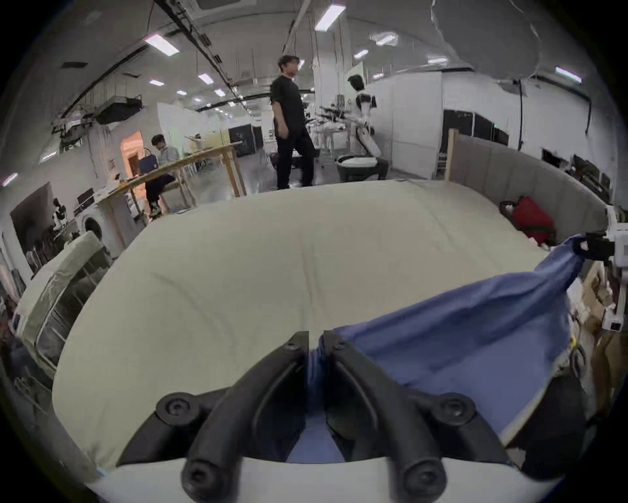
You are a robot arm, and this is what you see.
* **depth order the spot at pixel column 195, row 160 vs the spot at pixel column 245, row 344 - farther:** The spot at pixel column 195, row 160
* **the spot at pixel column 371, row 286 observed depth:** 37 centimetres
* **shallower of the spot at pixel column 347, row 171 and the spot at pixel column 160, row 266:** The spot at pixel column 160, row 266
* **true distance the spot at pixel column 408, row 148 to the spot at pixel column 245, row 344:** 332 centimetres
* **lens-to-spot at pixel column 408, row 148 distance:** 249 centimetres
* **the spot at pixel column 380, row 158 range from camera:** 228 centimetres
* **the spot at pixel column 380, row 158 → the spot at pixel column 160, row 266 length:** 267 centimetres
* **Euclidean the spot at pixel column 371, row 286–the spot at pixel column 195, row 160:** 170 centimetres
